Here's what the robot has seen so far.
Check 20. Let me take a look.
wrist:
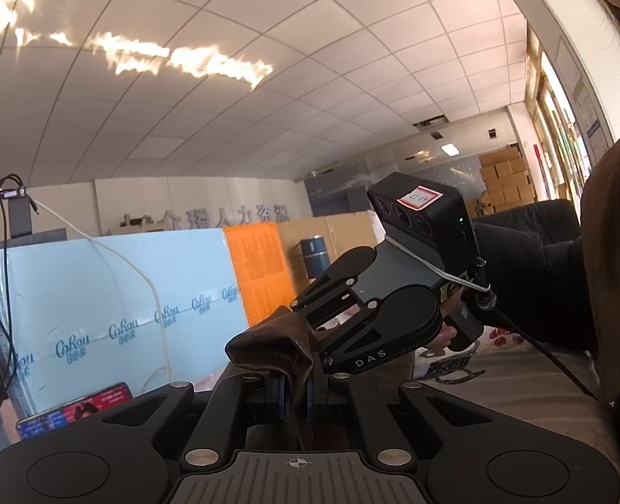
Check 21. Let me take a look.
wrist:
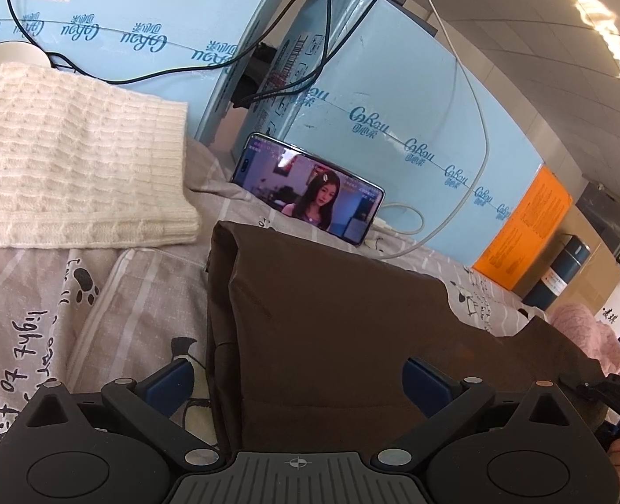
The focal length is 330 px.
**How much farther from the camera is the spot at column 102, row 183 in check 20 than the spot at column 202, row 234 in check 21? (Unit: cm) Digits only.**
336.0

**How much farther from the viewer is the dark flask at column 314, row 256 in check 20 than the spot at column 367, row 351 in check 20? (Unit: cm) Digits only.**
63.0

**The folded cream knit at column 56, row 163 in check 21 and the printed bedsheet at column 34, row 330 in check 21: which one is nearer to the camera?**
printed bedsheet

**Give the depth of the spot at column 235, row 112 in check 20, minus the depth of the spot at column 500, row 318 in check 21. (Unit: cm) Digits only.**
285.3

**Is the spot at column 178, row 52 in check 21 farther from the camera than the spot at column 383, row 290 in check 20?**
Yes

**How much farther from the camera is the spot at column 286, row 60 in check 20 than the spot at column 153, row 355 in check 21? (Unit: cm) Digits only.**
240.4

